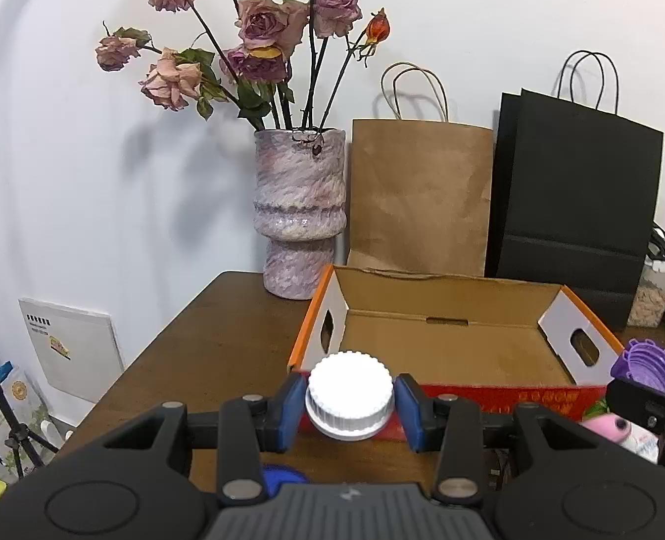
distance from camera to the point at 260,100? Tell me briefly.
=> I'd say 442 mm.
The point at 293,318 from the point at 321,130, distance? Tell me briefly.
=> Approximately 246 mm.
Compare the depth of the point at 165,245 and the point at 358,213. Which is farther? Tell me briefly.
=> It would be the point at 165,245.
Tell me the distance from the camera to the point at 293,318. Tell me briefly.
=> Roughly 484 mm.
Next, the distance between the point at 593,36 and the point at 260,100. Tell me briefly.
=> Around 550 mm, point to point.
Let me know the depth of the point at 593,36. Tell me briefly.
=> It's about 405 mm away.
